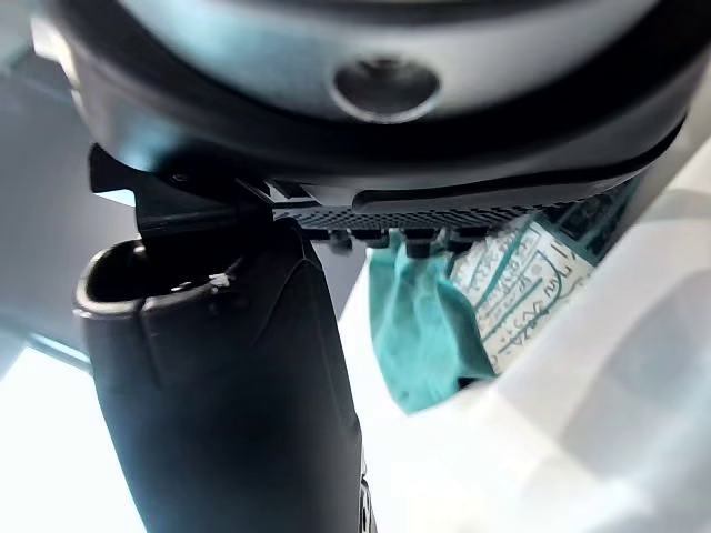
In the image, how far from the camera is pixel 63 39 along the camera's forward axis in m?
0.044

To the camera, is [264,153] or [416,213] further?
[416,213]

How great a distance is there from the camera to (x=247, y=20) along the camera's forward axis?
39 mm

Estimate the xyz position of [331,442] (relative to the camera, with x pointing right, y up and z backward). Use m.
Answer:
(-0.006, -0.035, -0.068)

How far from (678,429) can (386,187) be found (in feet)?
0.227

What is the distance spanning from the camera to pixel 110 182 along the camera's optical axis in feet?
0.198

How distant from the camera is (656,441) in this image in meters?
0.062

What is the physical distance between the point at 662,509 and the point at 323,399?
62mm

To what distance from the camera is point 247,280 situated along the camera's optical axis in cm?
5.0

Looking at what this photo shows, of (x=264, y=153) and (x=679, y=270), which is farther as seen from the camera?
(x=679, y=270)

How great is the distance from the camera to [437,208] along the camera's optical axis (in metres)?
0.075

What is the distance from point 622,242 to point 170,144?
0.123 metres

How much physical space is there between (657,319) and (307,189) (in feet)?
0.329

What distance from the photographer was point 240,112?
0.158 ft

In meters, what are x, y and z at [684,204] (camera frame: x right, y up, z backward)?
(0.089, 0.018, -0.092)

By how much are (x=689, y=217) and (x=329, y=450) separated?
0.111 metres

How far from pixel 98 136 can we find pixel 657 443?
0.115m

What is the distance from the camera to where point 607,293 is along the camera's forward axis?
0.347 ft

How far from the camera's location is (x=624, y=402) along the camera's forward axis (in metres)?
0.072

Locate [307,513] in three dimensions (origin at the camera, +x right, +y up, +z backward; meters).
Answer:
(-0.011, -0.047, -0.065)

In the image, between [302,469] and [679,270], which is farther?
[679,270]
